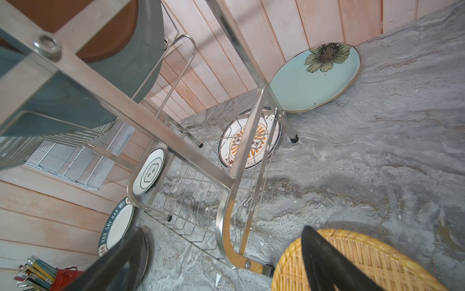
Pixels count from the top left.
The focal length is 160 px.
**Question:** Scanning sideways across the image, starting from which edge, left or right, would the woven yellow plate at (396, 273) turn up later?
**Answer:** Left

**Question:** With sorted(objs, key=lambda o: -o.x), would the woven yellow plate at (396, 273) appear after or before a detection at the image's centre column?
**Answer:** Before

